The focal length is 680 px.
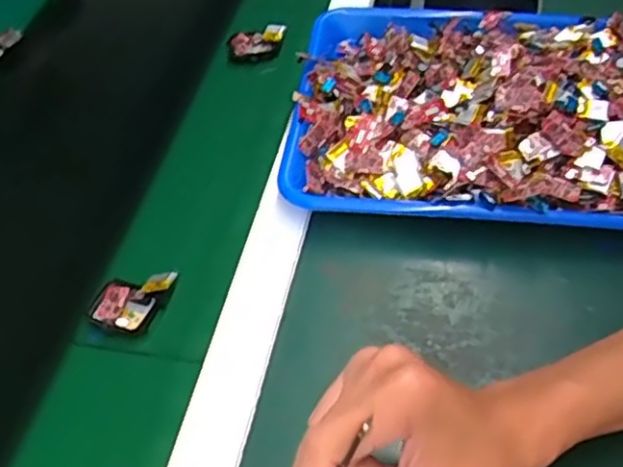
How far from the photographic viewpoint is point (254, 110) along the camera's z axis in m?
0.69

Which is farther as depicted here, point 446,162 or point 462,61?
point 462,61

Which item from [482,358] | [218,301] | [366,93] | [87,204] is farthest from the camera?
[87,204]

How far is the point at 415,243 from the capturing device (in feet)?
1.60

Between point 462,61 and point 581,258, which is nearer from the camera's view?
point 581,258

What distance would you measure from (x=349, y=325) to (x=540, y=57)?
0.26m

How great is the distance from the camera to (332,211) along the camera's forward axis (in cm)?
49.3

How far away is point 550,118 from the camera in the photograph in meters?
0.47

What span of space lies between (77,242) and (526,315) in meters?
1.20

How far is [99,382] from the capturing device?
0.45m

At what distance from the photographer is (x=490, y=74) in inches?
21.21

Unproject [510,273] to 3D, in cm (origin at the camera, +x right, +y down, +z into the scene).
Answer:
(14.0, 2.8, 47.4)

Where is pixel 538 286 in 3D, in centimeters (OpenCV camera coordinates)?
(15.9, 3.7, 46.8)

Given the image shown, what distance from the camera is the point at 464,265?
1.572 ft

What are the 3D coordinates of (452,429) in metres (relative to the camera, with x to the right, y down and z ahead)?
(0.063, 0.087, 0.299)

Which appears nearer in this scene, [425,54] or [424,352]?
[424,352]

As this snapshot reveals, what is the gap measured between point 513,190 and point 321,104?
0.18 meters

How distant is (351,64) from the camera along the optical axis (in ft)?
1.91

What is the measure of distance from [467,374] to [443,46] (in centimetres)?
30.4

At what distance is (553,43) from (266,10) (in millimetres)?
300

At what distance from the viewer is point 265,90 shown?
0.68 meters

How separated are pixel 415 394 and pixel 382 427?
0.02m

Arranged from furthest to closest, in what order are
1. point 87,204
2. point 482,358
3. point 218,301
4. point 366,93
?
point 87,204 → point 366,93 → point 218,301 → point 482,358
